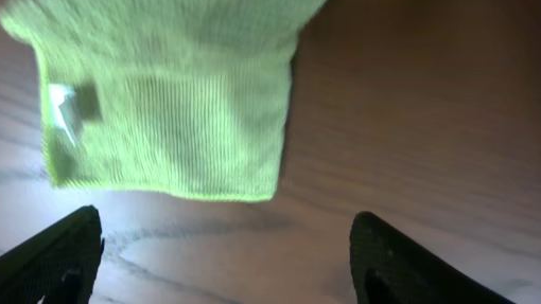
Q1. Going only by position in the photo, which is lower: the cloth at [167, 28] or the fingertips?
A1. The fingertips

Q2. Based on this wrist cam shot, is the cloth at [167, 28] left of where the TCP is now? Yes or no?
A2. Yes

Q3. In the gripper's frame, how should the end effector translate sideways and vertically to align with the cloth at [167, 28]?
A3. Left 3.1 cm, up 3.6 cm

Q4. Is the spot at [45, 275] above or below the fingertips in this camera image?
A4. Below

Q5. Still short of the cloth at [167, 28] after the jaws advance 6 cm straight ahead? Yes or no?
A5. Yes

